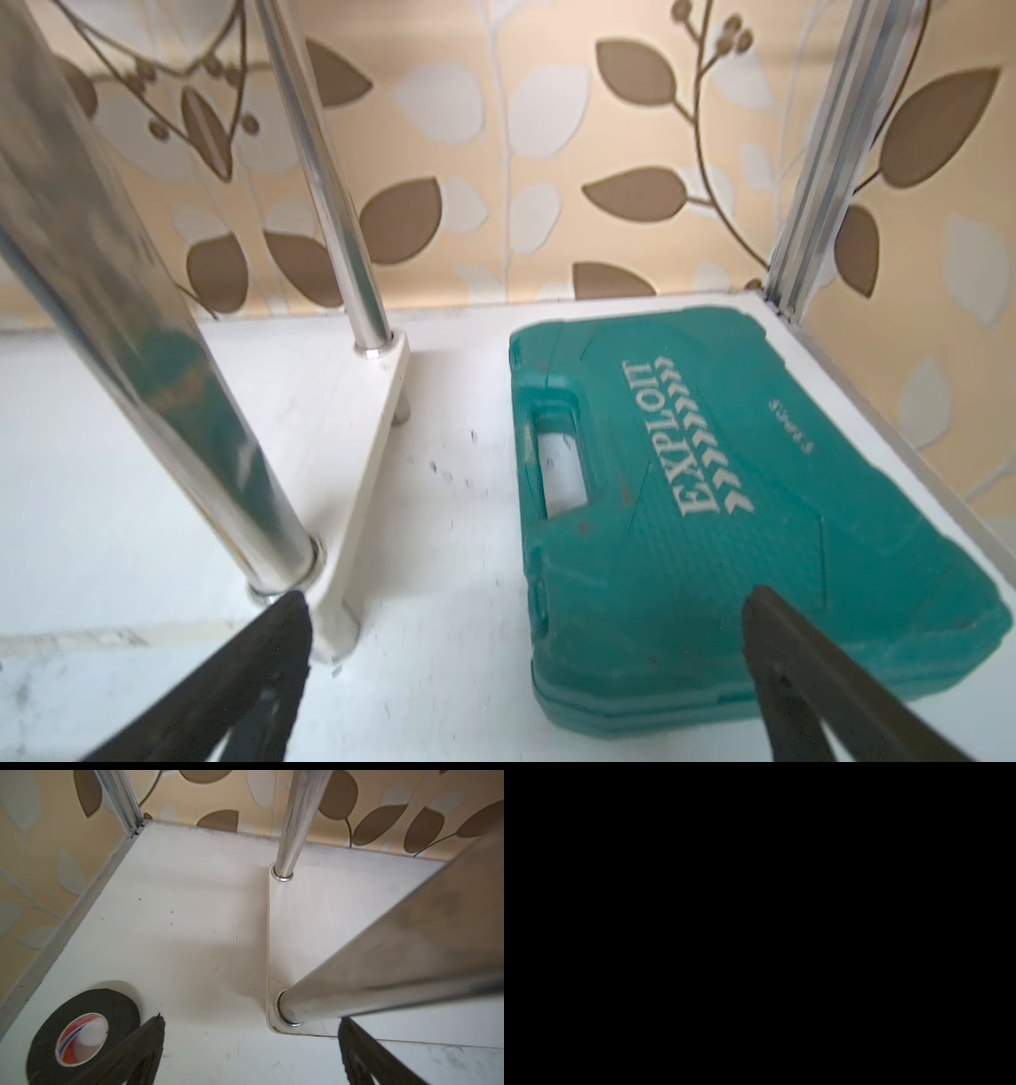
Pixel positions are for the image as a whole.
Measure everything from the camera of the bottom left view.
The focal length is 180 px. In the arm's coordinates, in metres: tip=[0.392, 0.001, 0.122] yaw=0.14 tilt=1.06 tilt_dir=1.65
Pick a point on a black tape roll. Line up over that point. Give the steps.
Black tape roll: pixel (81, 1031)
Spot straight below the gripper: (240, 1039)
Error right in the image ≈ -0.169 m
Error up in the image ≈ 0.006 m
Image right, in the arm's axes = (cos(yaw), sin(yaw)) = (cos(0.14), sin(0.14)) = (0.990, 0.140)
Image up, in the arm's axes = (-sin(yaw), cos(yaw)) = (-0.140, 0.990)
Move = error right × image right + error up × image up = -0.169 × (0.990, 0.140) + 0.006 × (-0.140, 0.990) = (-0.168, -0.018) m
Goal = tip + move = (0.392, 0.001) + (-0.168, -0.018) = (0.224, -0.017) m
Length of the move = √((-0.168)² + (-0.018)²) = 0.169 m
Lined up already (within 0.02 m)? 0.169 ≥ 0.02, so no
